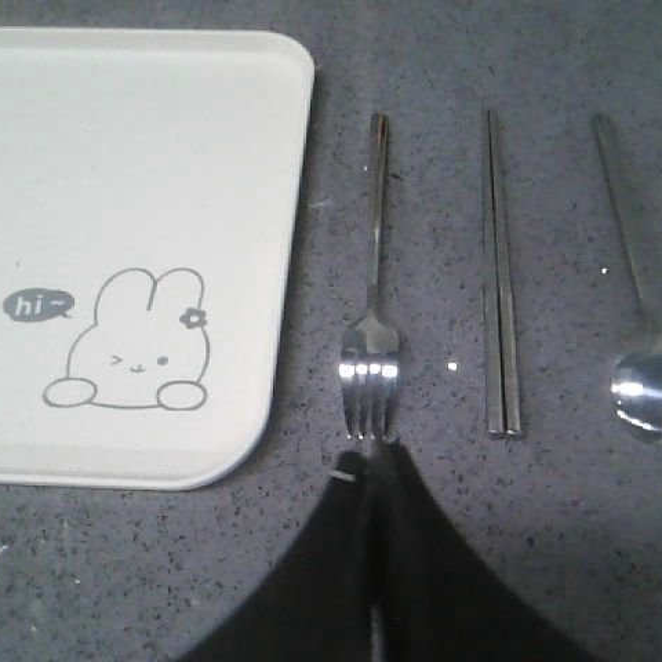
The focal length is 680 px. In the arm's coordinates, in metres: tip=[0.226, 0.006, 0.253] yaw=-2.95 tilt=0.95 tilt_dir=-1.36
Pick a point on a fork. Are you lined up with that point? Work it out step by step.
Fork: at (368, 357)
Where the gripper would land if it went straight down: (393, 638)
Gap right in the picture ~ -0.007 m
Gap up in the picture ~ 0.108 m
Picture right, in the arm's axes = (cos(yaw), sin(yaw)) = (cos(-2.95), sin(-2.95)) = (-0.982, -0.190)
Picture up, in the arm's axes = (-sin(yaw), cos(yaw)) = (0.190, -0.982)
Move = gap right * picture right + gap up * picture up = -0.007 * (-0.982, -0.190) + 0.108 * (0.190, -0.982) = (0.027, -0.105) m
Target = tip + move = (0.226, 0.006) + (0.027, -0.105) = (0.253, -0.099) m
Distance to move = sqrt(0.027**2 + (-0.105)**2) = 0.108 m
Lined up (within 0.02 m)? 0.108 >= 0.02, so no
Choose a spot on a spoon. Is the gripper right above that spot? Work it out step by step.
Spoon: at (657, 373)
Where the gripper would land if it went straight down: (393, 638)
Gap right in the picture ~ 0.113 m
Gap up in the picture ~ 0.099 m
Picture right, in the arm's axes = (cos(yaw), sin(yaw)) = (cos(-2.95), sin(-2.95)) = (-0.982, -0.190)
Picture up, in the arm's axes = (-sin(yaw), cos(yaw)) = (0.190, -0.982)
Move = gap right * picture right + gap up * picture up = 0.113 * (-0.982, -0.190) + 0.099 * (0.190, -0.982) = (-0.092, -0.119) m
Target = tip + move = (0.226, 0.006) + (-0.092, -0.119) = (0.134, -0.113) m
Distance to move = sqrt((-0.092)**2 + (-0.119)**2) = 0.150 m
Lined up (within 0.02 m)? 0.150 >= 0.02, so no
